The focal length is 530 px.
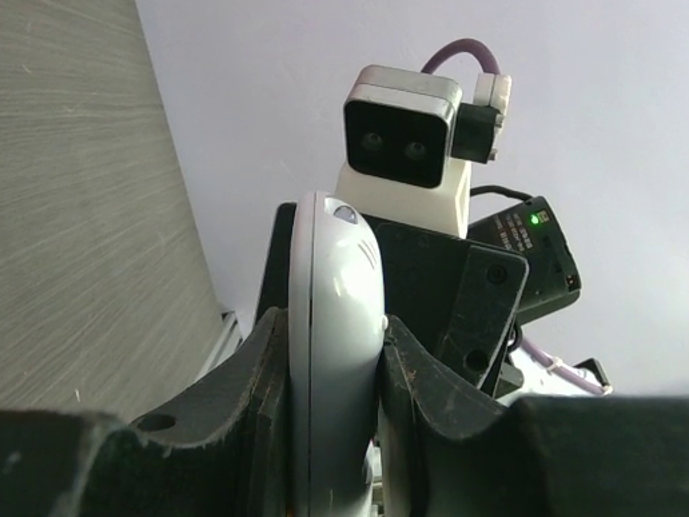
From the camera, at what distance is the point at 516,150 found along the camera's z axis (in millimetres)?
706

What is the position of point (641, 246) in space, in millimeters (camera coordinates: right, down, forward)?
(426, -17, 744)

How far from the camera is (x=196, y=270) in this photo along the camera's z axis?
652 millimetres

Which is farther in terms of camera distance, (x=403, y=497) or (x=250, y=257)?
(x=250, y=257)

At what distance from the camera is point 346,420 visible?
103 millimetres

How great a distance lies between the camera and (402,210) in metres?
0.22

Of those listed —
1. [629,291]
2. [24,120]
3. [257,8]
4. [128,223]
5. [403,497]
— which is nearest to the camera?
[403,497]

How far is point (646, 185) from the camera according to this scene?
0.72 metres

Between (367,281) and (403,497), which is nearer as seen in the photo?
(403,497)

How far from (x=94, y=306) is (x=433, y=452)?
0.40 m

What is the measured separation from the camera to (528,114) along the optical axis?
0.69 meters

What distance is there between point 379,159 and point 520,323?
0.518 ft

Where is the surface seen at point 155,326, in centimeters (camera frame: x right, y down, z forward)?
(-18.1, 6.5, 50.1)

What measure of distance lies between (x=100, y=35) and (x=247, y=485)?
21.63 inches

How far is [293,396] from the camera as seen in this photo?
0.10 m

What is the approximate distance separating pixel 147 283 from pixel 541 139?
1.738 ft

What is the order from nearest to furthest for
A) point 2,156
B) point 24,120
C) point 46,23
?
point 2,156
point 24,120
point 46,23

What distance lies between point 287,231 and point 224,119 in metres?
0.52

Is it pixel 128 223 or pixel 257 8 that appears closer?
pixel 128 223

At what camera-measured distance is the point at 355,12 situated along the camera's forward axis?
65.5 centimetres

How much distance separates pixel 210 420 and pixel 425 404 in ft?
0.10

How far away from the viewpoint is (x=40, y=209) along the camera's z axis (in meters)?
0.36

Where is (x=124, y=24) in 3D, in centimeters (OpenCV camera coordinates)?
(-24.0, -25.6, 56.9)
